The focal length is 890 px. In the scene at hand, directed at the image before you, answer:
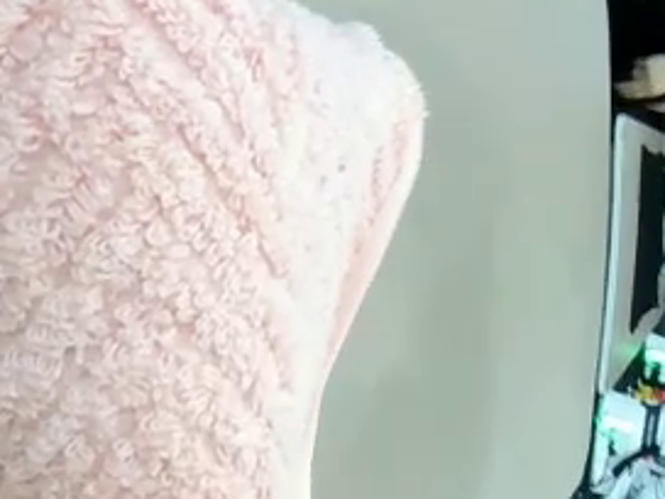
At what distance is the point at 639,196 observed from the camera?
6.831 ft

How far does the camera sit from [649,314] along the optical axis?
2.435 m

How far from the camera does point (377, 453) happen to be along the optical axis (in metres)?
0.452

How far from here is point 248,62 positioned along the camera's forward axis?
0.111 metres

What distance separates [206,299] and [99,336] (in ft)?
0.045

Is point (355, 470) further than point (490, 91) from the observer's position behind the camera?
No

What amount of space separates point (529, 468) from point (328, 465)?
42.6cm

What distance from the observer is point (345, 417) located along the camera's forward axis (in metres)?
0.412

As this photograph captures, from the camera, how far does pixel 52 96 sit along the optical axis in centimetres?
9.9

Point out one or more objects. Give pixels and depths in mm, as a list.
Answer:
- towel (125, 336): 100 mm

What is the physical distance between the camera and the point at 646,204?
2.224 m

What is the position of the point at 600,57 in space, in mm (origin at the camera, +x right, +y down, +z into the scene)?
(305, -218, 961)

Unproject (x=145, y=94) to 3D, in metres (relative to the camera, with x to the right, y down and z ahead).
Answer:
(-0.021, -0.019, 0.102)

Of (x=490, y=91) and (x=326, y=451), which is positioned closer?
(x=326, y=451)

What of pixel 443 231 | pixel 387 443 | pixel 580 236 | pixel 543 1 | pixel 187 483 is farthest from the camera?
pixel 580 236

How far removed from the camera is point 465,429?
58.3 cm

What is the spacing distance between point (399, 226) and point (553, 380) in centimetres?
43.8
